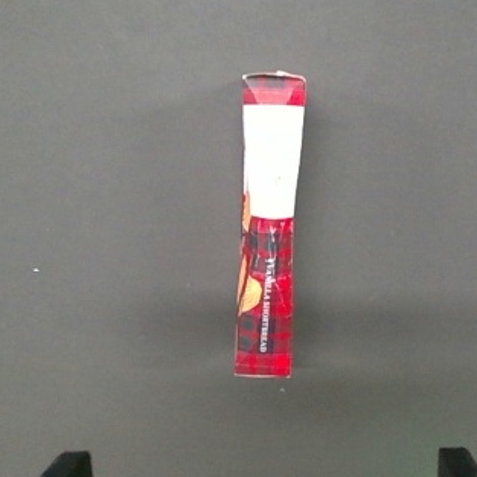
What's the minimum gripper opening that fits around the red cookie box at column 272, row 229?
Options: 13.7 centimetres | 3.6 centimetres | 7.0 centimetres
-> 3.6 centimetres
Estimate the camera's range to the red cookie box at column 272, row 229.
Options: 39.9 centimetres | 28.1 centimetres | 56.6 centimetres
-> 39.9 centimetres
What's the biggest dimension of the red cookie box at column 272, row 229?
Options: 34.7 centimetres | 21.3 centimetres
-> 21.3 centimetres
